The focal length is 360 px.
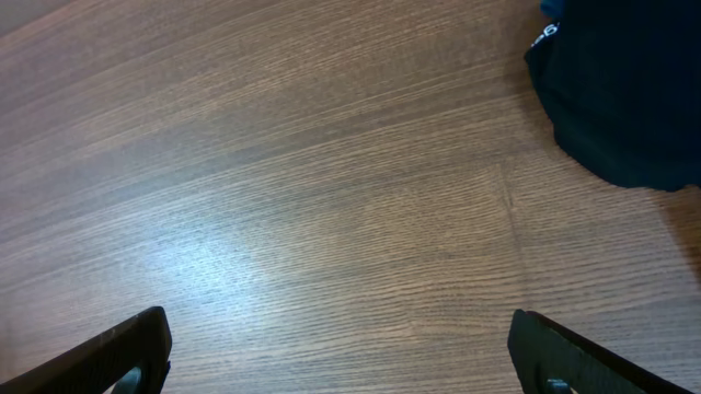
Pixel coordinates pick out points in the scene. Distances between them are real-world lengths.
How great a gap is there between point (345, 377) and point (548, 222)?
165 mm

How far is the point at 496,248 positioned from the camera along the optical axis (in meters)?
0.225

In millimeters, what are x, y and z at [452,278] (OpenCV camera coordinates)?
(68, 53, 229)

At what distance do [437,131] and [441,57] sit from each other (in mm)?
56

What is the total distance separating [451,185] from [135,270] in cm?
26.2

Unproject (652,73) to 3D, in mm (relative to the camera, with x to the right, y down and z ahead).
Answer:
(170, -68, 196)

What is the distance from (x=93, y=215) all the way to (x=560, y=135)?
373 mm

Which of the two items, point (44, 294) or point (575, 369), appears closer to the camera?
point (575, 369)

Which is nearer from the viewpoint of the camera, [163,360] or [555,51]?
[163,360]

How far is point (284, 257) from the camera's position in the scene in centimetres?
26.1

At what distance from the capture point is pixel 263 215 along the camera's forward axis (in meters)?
0.270

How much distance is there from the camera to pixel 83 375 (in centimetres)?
6.4

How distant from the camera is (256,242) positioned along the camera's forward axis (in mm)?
268

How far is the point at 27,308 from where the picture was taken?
0.317 m

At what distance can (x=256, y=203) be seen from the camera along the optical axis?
0.897 feet

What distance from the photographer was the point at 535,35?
0.239 metres

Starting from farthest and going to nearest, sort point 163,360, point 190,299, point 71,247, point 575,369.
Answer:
point 71,247
point 190,299
point 163,360
point 575,369

